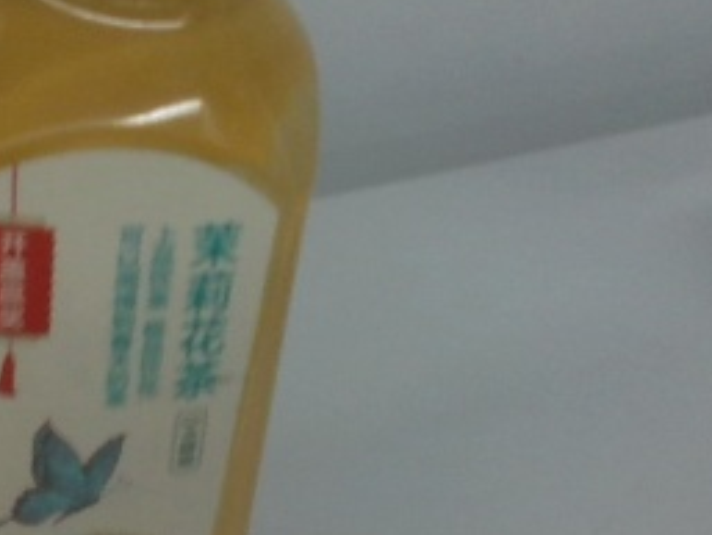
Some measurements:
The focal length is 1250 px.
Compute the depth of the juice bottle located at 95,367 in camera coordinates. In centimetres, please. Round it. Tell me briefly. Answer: The depth of the juice bottle located at 95,367 is 17 centimetres.
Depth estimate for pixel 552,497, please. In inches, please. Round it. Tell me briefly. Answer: The distance from the camera to pixel 552,497 is 13 inches.
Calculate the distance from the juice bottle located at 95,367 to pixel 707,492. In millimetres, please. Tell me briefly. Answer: Straight-line distance, the juice bottle located at 95,367 to pixel 707,492: 216 millimetres.
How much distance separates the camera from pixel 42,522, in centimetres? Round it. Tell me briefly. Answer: Pixel 42,522 appears at a camera distance of 19 centimetres.
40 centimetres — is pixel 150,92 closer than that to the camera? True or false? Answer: True.
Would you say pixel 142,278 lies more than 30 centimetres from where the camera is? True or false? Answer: False.
